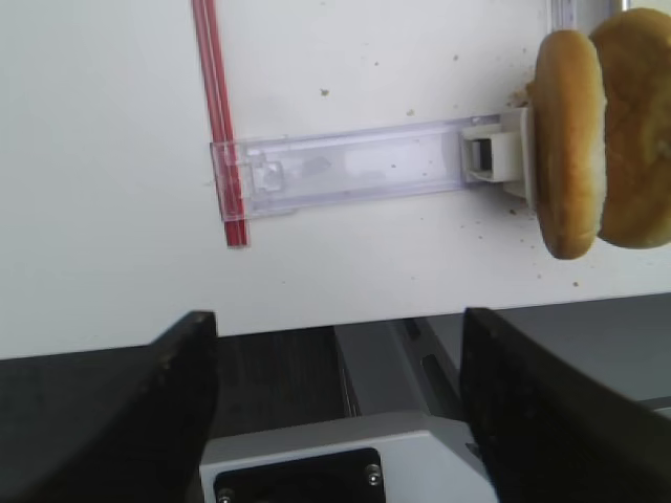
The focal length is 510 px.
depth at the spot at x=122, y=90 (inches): 10
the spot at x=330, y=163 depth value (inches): 10
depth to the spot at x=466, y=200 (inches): 10
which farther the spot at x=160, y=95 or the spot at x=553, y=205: spot at x=160, y=95
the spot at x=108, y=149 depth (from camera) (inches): 10
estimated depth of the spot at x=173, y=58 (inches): 10
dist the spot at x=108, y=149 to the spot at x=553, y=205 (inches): 8
